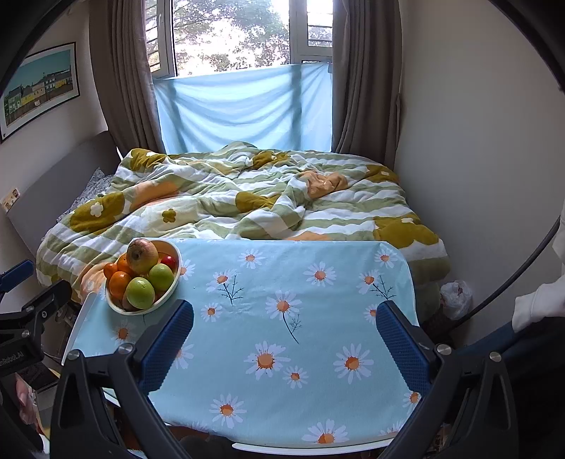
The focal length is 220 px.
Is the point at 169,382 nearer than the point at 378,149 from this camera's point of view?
Yes

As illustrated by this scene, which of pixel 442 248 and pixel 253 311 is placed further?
pixel 442 248

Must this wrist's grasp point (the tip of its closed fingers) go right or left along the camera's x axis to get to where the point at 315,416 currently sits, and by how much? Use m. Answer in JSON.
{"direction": "right", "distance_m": 0.044}

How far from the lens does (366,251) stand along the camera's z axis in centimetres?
45.7

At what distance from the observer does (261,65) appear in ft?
3.749

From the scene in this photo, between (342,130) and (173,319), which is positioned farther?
(342,130)

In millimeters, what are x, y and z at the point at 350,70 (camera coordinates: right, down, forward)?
(410, -1048, 972)

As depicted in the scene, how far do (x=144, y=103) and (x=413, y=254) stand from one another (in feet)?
5.817

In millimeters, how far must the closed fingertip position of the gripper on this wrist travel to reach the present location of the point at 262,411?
236

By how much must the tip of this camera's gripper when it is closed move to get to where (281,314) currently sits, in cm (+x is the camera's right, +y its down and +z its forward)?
(-0.3, 9.0, 23.0)

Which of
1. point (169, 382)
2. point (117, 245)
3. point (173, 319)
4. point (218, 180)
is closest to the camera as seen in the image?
point (173, 319)

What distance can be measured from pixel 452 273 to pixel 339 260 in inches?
26.50

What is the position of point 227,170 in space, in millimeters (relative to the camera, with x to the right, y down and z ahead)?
(-300, -387, 1107)

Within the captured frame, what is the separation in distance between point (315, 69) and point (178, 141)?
1.187 m

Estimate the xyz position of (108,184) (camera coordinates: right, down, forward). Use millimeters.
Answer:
(-1139, -375, 1043)

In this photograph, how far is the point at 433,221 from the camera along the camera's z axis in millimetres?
878

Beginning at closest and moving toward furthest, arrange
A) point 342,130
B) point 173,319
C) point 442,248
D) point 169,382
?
point 173,319 < point 169,382 < point 442,248 < point 342,130

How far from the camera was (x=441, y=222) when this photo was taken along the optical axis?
0.801m

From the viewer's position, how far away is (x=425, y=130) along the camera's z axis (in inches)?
32.81

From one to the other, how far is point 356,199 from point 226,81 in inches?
48.14

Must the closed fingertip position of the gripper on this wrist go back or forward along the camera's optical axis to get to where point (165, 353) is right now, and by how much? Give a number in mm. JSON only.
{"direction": "back", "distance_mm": 51}

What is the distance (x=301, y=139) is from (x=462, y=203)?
1.196 metres

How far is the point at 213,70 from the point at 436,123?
1.472m

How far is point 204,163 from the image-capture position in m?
1.039

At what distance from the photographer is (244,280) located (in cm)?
41.3

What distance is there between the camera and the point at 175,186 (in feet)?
3.116

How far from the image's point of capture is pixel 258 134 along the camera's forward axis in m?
1.467
